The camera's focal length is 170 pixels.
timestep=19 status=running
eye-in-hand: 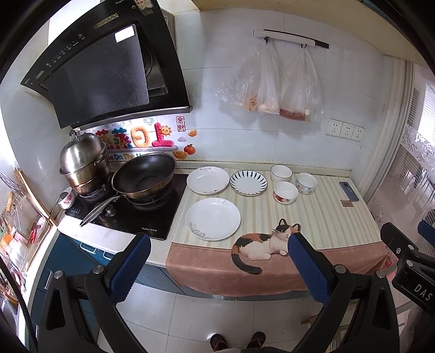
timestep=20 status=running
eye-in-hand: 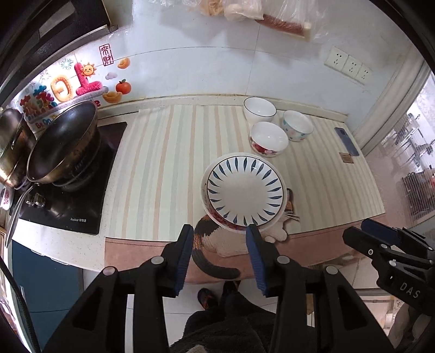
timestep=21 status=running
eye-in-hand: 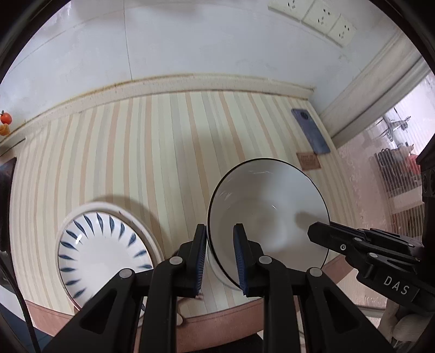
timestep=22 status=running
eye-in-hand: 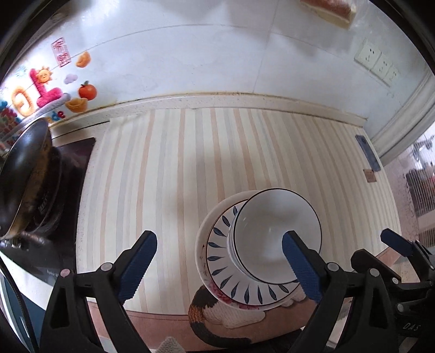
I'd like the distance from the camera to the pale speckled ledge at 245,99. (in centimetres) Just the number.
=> 40.4
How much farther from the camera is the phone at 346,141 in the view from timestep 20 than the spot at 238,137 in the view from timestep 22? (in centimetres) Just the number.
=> 16.9
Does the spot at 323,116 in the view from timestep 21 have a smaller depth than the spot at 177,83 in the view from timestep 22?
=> Nope.
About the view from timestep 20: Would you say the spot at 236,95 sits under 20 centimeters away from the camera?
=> Nope.
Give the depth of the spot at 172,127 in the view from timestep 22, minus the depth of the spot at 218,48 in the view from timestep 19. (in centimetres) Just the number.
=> -12.8
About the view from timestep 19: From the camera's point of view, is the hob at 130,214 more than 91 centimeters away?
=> Nope.
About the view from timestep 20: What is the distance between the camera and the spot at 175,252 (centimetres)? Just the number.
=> 8.1
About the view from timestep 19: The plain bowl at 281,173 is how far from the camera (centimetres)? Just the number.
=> 81.8
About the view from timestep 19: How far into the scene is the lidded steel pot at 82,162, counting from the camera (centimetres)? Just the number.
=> 60.1
